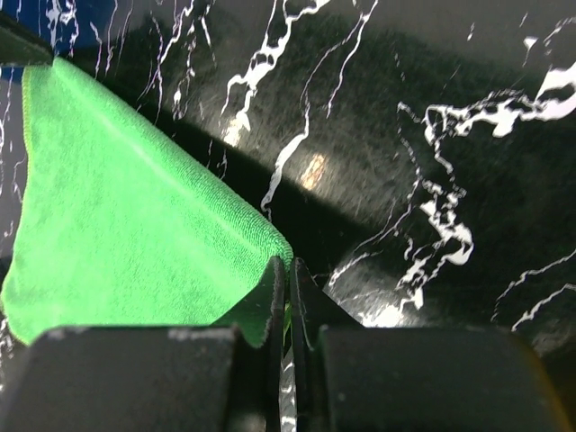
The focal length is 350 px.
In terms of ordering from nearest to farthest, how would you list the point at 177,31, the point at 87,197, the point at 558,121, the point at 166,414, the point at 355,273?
the point at 166,414 < the point at 558,121 < the point at 355,273 < the point at 177,31 < the point at 87,197

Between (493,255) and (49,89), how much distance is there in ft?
1.14

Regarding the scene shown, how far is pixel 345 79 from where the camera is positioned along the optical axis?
0.574ft

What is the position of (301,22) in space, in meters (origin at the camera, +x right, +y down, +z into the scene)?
(0.005, -0.104, 0.183)

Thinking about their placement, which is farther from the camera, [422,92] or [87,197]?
[87,197]

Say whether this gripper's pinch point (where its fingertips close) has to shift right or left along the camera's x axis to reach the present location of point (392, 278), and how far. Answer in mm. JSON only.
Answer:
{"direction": "right", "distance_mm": 51}

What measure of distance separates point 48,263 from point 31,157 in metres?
0.10

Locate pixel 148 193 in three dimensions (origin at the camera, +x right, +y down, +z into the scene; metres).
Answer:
(-0.096, -0.018, 0.235)

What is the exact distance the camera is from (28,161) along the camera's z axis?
0.34 m

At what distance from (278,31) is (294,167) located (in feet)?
0.24

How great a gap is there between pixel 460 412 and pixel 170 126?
0.795ft

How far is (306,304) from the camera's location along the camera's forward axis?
3.80 inches

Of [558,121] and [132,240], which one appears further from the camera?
[132,240]

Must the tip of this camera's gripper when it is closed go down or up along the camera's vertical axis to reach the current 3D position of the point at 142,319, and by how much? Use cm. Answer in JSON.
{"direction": "down", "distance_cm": 5.1}

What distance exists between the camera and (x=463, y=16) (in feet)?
0.48

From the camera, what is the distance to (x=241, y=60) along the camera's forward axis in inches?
8.03

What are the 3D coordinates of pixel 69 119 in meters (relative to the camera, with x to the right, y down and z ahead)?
(-0.179, -0.081, 0.282)

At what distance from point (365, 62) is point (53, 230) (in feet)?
0.97

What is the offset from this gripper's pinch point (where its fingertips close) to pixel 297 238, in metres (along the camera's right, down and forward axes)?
(0.005, -0.009, 0.048)

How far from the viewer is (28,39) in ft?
0.89

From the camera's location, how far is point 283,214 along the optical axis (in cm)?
20.0

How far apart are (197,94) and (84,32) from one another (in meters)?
0.14

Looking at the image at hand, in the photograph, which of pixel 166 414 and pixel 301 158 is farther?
pixel 301 158

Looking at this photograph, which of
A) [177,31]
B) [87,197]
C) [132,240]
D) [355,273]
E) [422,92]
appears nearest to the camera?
[422,92]

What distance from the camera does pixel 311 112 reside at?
18.5cm

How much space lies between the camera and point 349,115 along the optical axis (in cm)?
17.5

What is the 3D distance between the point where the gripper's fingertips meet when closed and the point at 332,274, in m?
0.05
